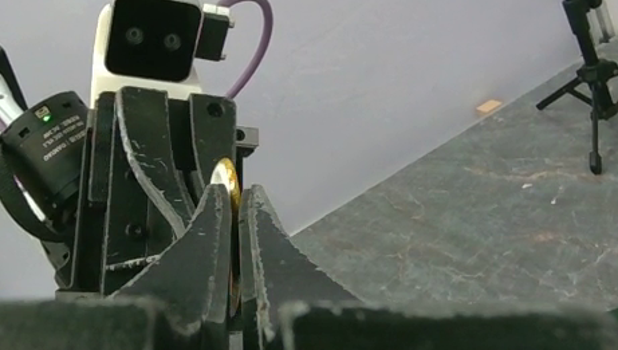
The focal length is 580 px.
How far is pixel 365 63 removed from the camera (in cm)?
86.1

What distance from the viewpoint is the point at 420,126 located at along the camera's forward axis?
92.0cm

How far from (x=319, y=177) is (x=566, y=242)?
39.1 centimetres

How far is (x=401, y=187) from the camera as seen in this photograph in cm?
79.5

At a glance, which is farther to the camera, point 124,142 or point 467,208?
point 467,208

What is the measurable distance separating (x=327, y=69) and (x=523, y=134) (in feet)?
0.905

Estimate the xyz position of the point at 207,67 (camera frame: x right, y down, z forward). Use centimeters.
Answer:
(-14.2, -15.0, 79.0)

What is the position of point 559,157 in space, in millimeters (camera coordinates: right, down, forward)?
(284, -22, 697)

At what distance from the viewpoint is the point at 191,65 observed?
0.277m

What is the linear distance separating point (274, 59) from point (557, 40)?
463 mm

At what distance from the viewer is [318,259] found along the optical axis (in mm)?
734

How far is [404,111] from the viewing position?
35.59 inches

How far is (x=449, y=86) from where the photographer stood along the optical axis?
915 mm

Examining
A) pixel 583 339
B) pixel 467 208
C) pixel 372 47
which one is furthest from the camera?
pixel 372 47

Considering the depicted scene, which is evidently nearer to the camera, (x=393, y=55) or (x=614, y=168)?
(x=614, y=168)

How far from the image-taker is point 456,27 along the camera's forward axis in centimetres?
88.9

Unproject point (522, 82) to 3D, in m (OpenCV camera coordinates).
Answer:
(0.336, -0.149, 0.953)

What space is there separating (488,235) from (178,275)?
58.6 cm

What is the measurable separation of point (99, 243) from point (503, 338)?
0.226 m

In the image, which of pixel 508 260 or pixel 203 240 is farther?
pixel 508 260

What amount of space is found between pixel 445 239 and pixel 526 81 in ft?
1.362

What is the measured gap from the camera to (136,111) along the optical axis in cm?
23.2

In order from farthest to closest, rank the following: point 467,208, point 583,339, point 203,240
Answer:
point 467,208 → point 203,240 → point 583,339
